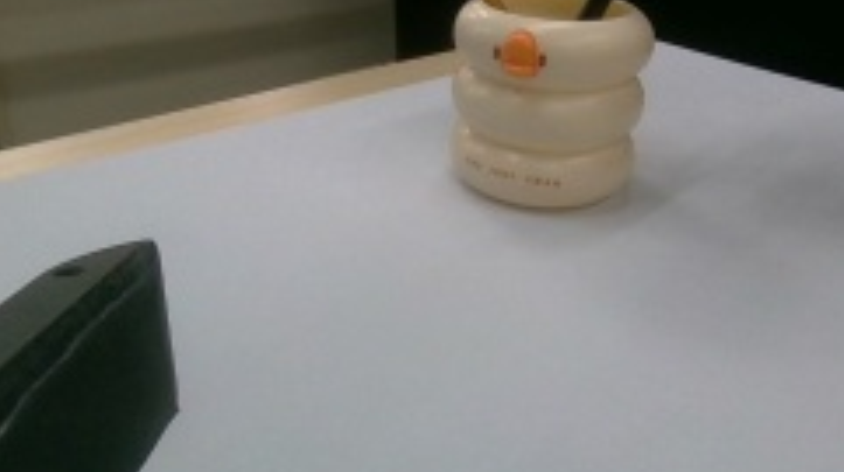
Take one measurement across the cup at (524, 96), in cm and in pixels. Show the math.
Real span ≈ 9.6 cm
Edge pixels: (452, 92), (641, 103)
Apparent span = √((641 - 452)² + (103 - 92)²) = 189 px
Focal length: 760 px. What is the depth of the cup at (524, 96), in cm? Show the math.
Distance = focal length × real span / apparent span = 760 × 9.6 / 189 = 38.6 cm
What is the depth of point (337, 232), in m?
0.37
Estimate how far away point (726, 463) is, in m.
0.25
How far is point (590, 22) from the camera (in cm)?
35.8
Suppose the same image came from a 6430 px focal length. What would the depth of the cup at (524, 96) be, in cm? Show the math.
Distance = focal length × real span / apparent span = 6430 × 9.6 / 189 = 326.6 cm
